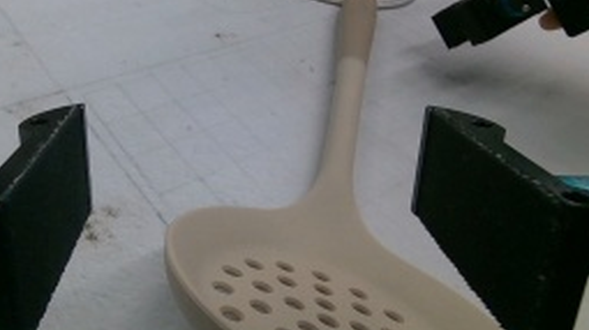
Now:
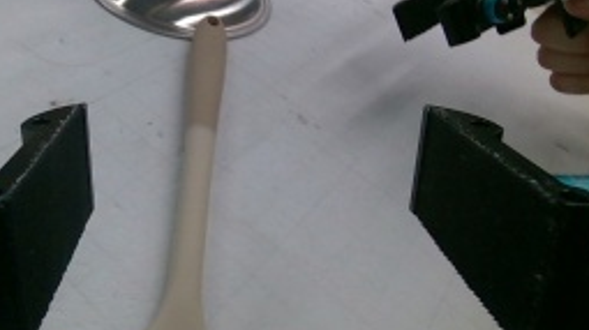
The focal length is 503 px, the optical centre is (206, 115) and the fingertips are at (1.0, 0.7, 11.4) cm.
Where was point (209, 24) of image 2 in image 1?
out of view
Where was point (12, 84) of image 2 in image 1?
[184, 18]
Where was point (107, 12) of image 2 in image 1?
out of view
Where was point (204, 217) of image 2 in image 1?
[353, 133]
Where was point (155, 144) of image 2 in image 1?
[308, 75]
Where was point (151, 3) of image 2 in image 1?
out of view
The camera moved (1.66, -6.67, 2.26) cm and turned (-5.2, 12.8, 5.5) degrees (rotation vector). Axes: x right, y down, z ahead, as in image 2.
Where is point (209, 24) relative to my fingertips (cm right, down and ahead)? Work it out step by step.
Match in image 1: out of view, so can't triangulate
Estimated depth ≈ 34.1 cm
Right of the camera = (x - centre x) * depth / focal length = (209 - 206) * 34.1 / 503 = 0.2 cm
Down from the camera = (y - centre y) * depth / focal length = (24 - 115) * 34.1 / 503 = -6.2 cm
Offset = (right, down, depth) - fingertips = (0.2, -6.2, 34.1) - (1.0, 0.7, 11.4) = (-0.8, -6.9, 22.7) cm
Is that point where the fingertips would close? no
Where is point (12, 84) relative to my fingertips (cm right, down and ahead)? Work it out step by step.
Match in image 1: (184, 18)
Lens distortion: small
With the camera's turn undone = (184, 18) rotated by (5.2, -12.8, -5.5) degrees = (54, -27)
Parallax in y = -27 - 84 = -111 px
Pixels from centre = -27 - 115 = -142 px
Depth = (focal length * move down - pixels from centre * move ahead) / parallax = (503 * (-6.67) - (-142) * 2.26) / (-111) = (-3355.01 - (-320.92)) / (-111) = -3034.09 / (-111) = 27.3 cm
Right of the camera = (x - centre x) * depth / focal length = (12 - 206) * 27.3 / 503 = -10.5 cm
Down from the camera = (y - centre y) * depth / focal length = (84 - 115) * 27.3 / 503 = -1.7 cm
Offset = (right, down, depth) - fingertips = (-10.5, -1.7, 27.3) - (1.0, 0.7, 11.4) = (-11.5, -2.4, 15.9) cm
Is that point where the fingertips would close? no
